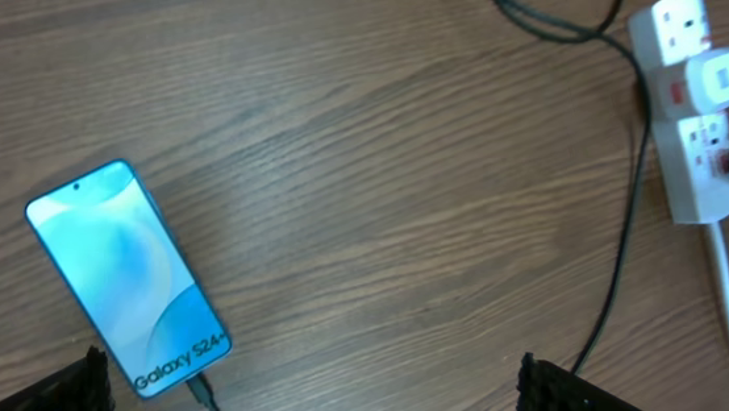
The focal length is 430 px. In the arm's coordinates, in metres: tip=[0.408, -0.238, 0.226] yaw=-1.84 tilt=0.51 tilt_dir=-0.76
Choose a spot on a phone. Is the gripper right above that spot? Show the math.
Phone: pixel (96, 221)
Where the gripper would land: (236, 268)
Offset right in the image ≈ -0.094 m
Offset up in the image ≈ 0.034 m
Image right, in the arm's axes = (cos(yaw), sin(yaw)) = (cos(-1.84), sin(-1.84)) = (-0.266, -0.964)
Image up, in the arm's axes = (-sin(yaw), cos(yaw)) = (0.964, -0.266)
Move = offset right × image right + offset up × image up = -0.094 × (-0.266, -0.964) + 0.034 × (0.964, -0.266) = (0.058, 0.082) m
New position = tip + move = (0.408, -0.238) + (0.058, 0.082) = (0.466, -0.156) m
Length of the move = √(0.058² + 0.082²) = 0.100 m
Lined up (within 0.02 m)? 0.100 ≥ 0.02, so no
